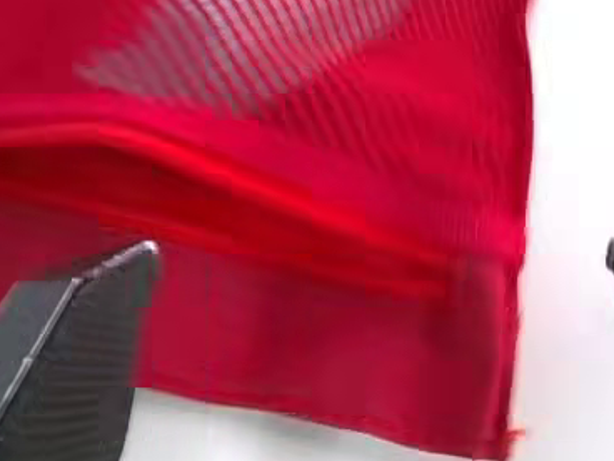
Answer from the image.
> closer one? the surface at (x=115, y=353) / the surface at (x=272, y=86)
The surface at (x=115, y=353)
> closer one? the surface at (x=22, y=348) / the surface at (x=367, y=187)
The surface at (x=22, y=348)
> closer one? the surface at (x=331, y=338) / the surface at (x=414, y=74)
The surface at (x=331, y=338)
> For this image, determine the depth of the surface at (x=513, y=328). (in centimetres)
13.4 cm
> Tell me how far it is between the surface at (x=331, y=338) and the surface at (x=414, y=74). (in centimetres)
6.3 cm
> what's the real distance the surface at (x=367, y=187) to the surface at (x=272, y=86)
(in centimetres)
3.0 cm
